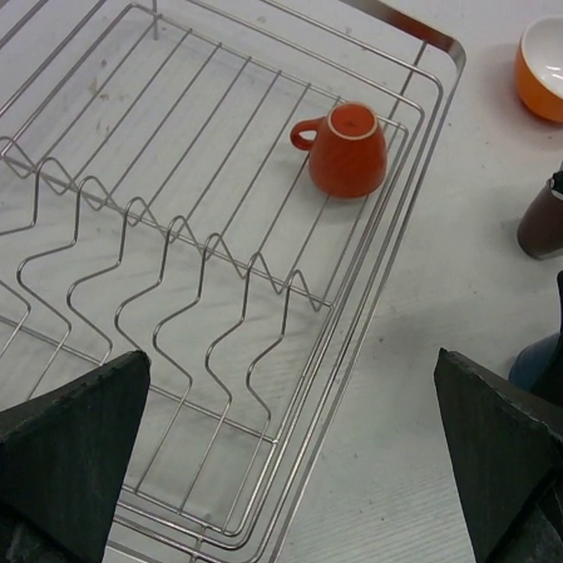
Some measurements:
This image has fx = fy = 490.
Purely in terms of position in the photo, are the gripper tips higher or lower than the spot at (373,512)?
higher
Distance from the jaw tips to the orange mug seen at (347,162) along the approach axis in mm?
244
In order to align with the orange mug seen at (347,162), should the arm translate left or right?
right
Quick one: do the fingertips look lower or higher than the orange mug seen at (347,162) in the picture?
lower
